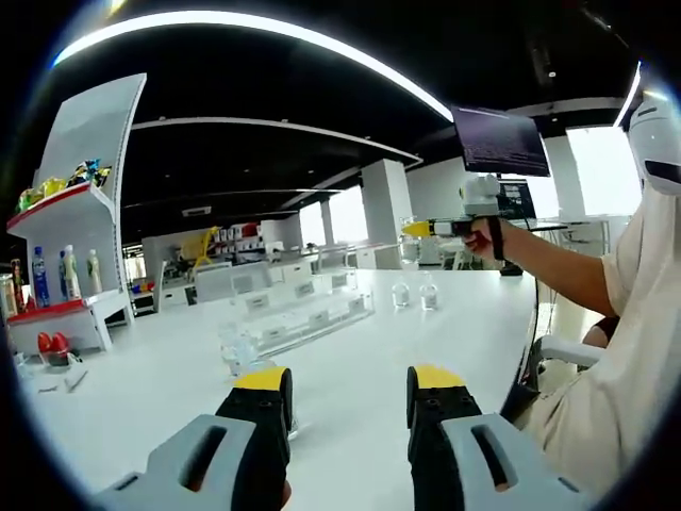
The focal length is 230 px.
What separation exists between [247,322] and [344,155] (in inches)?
175.47

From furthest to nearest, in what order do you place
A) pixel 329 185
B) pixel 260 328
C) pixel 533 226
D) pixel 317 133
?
pixel 329 185
pixel 317 133
pixel 533 226
pixel 260 328

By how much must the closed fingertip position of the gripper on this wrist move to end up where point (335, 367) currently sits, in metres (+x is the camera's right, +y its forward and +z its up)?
(-0.017, 0.213, -0.125)

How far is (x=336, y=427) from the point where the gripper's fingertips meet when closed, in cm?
15.7

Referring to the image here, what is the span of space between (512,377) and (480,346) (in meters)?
0.103

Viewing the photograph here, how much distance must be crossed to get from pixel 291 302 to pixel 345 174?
5243mm

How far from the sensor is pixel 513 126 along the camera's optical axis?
0.760m

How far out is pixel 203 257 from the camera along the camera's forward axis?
2.280m

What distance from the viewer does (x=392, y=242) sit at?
15.132 ft

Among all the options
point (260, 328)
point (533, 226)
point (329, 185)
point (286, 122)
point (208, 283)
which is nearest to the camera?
point (260, 328)

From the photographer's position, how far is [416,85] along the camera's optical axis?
6.229ft

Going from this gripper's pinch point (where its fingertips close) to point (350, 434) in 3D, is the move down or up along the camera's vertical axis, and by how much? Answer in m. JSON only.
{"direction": "down", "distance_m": 0.135}

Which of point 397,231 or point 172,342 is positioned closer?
point 172,342

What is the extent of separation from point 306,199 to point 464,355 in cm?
577.1

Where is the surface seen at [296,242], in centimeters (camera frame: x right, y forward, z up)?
(-136.9, 586.1, 46.6)

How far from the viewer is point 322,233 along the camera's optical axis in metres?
5.662

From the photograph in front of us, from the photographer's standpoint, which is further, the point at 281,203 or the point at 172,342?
the point at 281,203

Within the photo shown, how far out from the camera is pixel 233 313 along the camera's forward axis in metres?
0.424

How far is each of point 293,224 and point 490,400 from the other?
6.002 metres

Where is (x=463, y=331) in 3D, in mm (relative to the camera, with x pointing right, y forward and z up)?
(222, 378, -138)

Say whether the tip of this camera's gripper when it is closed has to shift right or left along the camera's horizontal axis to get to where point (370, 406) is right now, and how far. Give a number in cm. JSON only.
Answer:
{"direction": "right", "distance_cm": 3.0}

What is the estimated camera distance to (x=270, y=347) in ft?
1.330

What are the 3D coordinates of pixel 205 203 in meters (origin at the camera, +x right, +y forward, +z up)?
(-3.595, 4.760, 1.414)

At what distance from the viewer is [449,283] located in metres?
0.751

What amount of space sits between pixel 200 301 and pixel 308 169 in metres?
4.220

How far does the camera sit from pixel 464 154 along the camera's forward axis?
2.619 ft

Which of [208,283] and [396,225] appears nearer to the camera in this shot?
[208,283]
